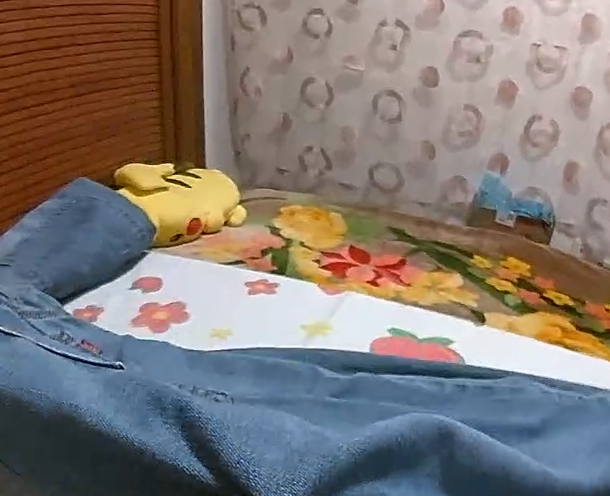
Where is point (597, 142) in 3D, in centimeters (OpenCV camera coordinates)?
(105.7, -45.5, 167.4)

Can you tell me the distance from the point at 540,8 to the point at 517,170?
0.648 m

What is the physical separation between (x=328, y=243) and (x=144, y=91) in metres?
0.618

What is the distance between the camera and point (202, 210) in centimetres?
121.3

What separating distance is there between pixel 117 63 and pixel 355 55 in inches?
42.58

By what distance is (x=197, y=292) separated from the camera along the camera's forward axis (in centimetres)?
43.2

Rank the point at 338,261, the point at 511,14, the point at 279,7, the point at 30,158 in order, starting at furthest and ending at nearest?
the point at 279,7
the point at 511,14
the point at 338,261
the point at 30,158

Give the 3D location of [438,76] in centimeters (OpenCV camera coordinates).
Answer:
(50.0, -68.0, 187.3)

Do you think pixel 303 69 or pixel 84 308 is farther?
pixel 303 69

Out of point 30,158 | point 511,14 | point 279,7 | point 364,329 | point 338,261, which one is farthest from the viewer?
point 279,7

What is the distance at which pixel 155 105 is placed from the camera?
1.322 m

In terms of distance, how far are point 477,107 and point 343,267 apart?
1102mm

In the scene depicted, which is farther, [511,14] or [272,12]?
[272,12]

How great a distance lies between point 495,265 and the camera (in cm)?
119.2

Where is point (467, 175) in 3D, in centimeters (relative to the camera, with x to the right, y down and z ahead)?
(61.9, -30.5, 193.9)

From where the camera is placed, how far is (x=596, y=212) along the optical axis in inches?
68.13

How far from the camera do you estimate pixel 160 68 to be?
4.287ft

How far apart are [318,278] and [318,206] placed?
474 mm

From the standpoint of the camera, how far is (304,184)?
2.239m

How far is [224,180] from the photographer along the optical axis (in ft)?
4.341

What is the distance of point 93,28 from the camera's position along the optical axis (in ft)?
3.469

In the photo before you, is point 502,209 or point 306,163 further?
point 306,163

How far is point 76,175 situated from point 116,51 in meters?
0.323
